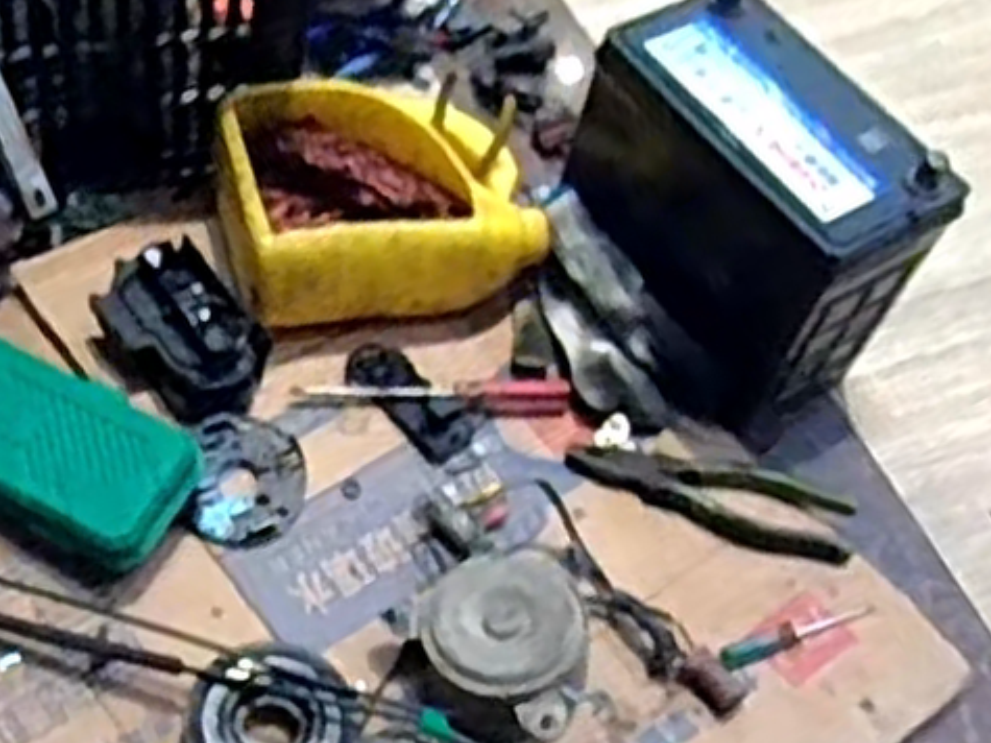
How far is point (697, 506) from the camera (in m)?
0.94
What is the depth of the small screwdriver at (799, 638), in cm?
91.3
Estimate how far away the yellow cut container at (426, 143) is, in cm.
100.2
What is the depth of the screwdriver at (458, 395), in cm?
97.3
